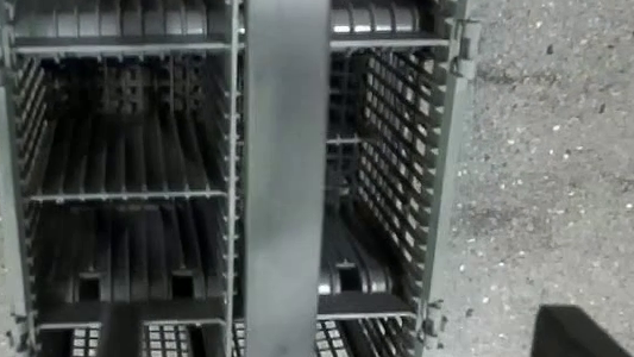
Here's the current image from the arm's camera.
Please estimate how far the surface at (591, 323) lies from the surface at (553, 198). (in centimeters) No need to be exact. Estimated: 29 centimeters.
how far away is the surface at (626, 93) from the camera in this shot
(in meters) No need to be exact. It's roughly 0.43 meters from the lens.
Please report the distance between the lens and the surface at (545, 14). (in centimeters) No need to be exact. Roughly 41 centimeters from the viewpoint.
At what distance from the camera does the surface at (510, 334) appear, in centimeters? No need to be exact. I'd say 47 centimeters.
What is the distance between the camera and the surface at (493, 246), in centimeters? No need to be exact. It's roughly 45 centimeters from the lens.
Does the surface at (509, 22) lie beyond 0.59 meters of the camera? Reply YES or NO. NO.
